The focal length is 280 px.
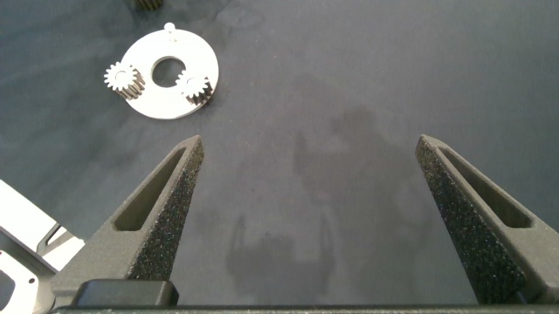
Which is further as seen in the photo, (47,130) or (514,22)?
(514,22)

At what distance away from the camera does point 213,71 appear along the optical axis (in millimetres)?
398

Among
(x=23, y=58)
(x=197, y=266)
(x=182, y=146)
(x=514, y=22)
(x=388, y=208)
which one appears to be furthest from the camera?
(x=514, y=22)

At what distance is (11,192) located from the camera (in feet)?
1.217

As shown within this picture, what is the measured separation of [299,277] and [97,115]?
0.345 meters

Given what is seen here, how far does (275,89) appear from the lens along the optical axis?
402 mm

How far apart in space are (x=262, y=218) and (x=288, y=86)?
18.6 cm

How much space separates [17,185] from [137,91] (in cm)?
19.3

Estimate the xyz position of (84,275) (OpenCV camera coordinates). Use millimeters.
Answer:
(-46, 27, 65)

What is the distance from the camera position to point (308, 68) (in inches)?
16.15

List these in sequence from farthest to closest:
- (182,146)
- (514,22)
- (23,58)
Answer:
(514,22)
(23,58)
(182,146)

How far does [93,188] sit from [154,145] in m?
0.094

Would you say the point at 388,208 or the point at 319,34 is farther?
the point at 319,34

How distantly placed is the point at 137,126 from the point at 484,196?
15.65 inches

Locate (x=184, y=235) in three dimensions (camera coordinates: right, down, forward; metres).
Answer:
(-0.123, 0.097, 0.353)

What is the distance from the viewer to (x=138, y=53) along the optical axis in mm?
400

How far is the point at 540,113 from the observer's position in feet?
1.324

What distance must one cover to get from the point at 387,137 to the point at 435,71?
0.131m

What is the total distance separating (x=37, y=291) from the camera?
1.218 ft

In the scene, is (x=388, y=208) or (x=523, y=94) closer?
(x=388, y=208)

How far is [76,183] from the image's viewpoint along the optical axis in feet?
1.197

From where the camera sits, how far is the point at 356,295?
342 mm

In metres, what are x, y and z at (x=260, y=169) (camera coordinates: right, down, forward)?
(-0.030, 0.016, 0.375)
